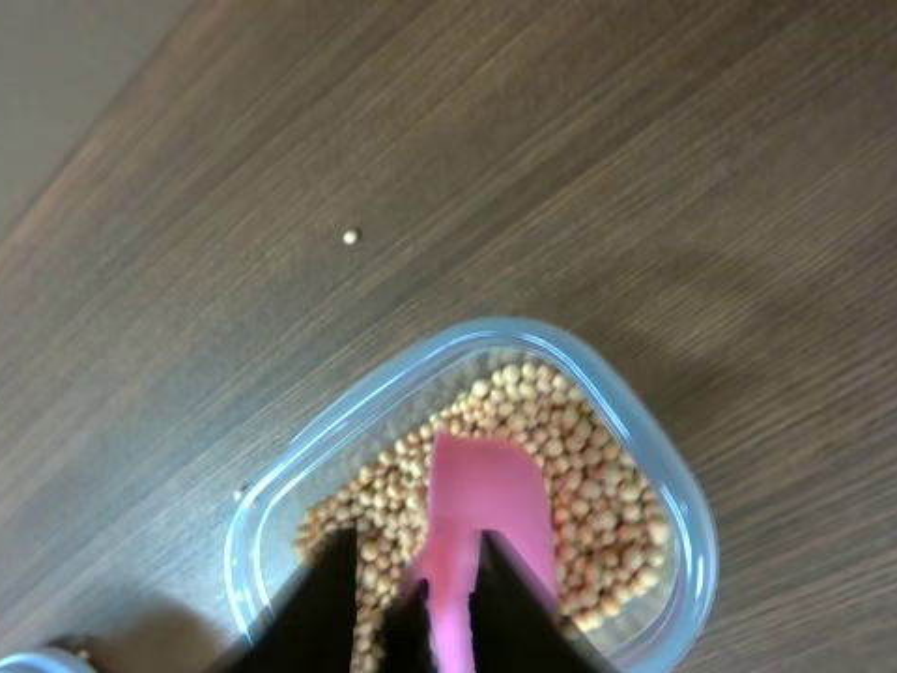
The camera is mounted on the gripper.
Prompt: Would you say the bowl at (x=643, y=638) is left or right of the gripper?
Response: right

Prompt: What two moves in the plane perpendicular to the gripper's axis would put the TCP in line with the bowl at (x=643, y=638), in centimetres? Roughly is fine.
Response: right: 6 centimetres; down: 8 centimetres

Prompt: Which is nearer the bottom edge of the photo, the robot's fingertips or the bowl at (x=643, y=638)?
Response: the bowl at (x=643, y=638)

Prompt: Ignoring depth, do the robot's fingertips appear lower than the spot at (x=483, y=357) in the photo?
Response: yes

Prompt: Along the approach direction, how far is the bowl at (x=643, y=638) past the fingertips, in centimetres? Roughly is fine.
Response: 5 centimetres

